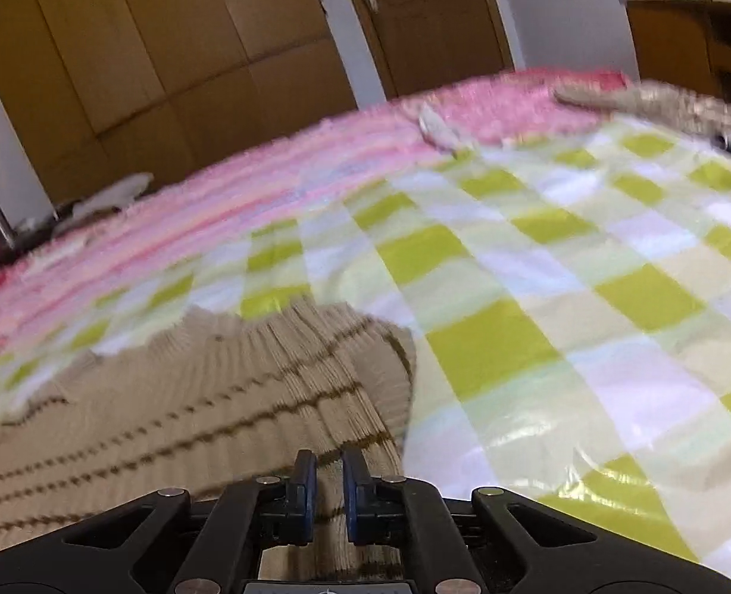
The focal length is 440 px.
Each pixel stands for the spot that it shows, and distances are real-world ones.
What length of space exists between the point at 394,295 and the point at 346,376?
0.093m

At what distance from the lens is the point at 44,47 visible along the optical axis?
1551mm

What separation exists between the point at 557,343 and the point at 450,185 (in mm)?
266

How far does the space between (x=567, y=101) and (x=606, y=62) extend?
173.5 cm

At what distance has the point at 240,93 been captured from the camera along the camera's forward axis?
1.952 meters

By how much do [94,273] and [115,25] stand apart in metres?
1.775

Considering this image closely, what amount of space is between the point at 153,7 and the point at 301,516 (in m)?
2.345

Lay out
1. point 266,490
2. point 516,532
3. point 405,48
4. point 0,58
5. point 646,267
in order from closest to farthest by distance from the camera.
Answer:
1. point 516,532
2. point 266,490
3. point 646,267
4. point 0,58
5. point 405,48

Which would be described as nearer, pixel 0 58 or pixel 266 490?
pixel 266 490

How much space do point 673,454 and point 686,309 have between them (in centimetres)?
10.5

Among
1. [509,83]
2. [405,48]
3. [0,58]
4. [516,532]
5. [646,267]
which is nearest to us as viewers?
[516,532]

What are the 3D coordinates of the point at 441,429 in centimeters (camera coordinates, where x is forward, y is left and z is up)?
(18.7, -3.4, -5.7)

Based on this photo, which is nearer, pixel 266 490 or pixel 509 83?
pixel 266 490

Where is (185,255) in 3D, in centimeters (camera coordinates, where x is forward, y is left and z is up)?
(51.9, 22.1, 5.5)

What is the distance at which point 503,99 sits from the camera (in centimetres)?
82.0

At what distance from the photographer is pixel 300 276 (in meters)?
0.354

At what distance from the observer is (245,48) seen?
185.4 centimetres

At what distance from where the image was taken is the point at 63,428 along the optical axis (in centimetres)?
24.7

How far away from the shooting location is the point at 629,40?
1.575 meters

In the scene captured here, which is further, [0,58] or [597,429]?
[0,58]

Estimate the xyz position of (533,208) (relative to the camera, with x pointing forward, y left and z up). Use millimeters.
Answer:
(356, -143, 78)

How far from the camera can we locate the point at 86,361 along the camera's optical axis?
0.312 meters

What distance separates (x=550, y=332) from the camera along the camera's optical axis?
8.54 inches
